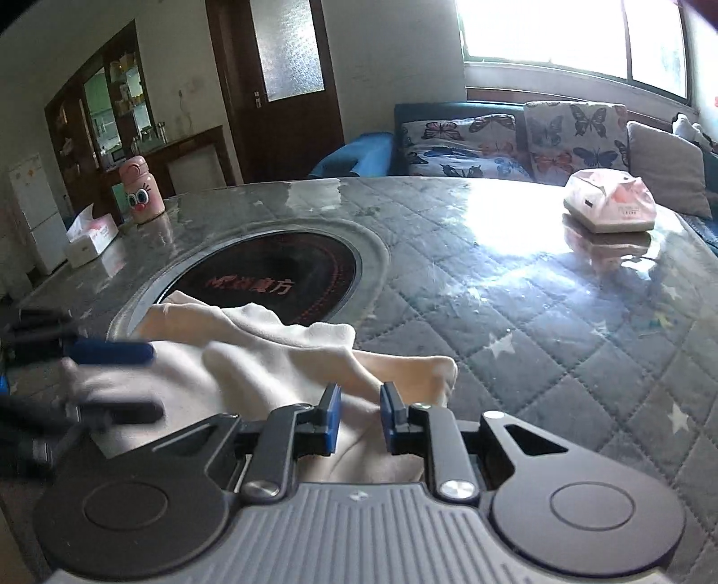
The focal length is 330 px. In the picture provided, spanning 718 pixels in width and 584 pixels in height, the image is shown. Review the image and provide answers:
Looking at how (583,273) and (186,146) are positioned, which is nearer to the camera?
(583,273)

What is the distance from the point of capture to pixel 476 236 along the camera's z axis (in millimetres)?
338

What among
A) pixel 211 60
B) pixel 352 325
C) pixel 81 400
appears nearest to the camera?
pixel 81 400

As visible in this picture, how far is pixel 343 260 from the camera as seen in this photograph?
33.1 centimetres

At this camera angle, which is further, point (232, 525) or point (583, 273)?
point (583, 273)

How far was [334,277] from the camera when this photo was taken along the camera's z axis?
311mm

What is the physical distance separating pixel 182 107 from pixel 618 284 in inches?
112.98

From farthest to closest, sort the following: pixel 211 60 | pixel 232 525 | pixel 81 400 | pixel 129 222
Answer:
pixel 211 60 > pixel 129 222 > pixel 81 400 > pixel 232 525

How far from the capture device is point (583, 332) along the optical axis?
0.205 metres

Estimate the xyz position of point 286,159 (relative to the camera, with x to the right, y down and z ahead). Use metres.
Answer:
(-0.548, -1.135, 2.258)

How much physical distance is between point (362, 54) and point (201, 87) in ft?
4.122

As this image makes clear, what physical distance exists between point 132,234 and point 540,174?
66.30 inches

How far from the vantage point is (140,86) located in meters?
2.039

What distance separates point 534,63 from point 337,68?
4.824 feet

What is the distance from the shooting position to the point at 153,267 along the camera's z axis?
403mm

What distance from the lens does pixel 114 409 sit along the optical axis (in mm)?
119

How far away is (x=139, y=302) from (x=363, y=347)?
11.32 inches

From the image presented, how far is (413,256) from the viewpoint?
12.54 inches

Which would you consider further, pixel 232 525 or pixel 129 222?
pixel 129 222

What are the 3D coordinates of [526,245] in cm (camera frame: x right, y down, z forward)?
(17.4, -6.8, 31.1)

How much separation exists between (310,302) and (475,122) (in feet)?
5.316

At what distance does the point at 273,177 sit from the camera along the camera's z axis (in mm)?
2376

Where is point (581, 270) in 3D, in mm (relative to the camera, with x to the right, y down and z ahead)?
(213, -39, 265)
